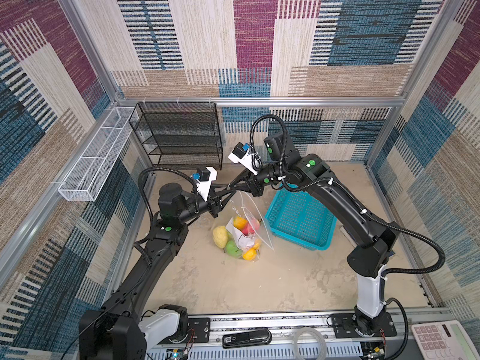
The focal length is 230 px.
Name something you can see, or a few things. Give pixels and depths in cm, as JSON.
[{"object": "black wire mesh shelf", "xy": [169, 132], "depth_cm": 110.6}]
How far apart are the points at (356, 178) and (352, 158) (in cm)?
14.0
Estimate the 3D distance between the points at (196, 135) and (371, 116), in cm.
83.5
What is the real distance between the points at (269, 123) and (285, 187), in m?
0.613
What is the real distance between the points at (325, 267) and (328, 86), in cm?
72.6
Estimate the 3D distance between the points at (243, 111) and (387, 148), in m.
0.719
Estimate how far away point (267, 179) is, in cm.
61.8
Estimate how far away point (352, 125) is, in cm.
109.3
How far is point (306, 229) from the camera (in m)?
0.988
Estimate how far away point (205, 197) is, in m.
0.638
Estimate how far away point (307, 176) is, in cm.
51.9
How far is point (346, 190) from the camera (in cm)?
51.6
